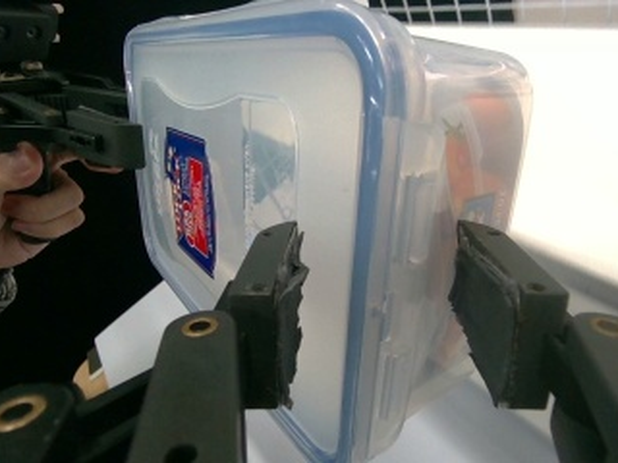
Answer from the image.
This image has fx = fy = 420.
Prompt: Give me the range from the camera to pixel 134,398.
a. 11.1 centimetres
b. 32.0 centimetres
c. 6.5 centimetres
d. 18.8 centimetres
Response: c

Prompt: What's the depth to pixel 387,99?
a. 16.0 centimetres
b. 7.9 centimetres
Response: b

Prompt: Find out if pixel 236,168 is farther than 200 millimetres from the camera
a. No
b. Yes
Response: a

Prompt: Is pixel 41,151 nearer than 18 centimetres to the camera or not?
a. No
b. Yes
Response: a

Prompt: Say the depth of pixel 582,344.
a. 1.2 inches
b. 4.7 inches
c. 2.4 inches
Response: c

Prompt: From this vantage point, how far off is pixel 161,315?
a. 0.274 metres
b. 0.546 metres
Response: b

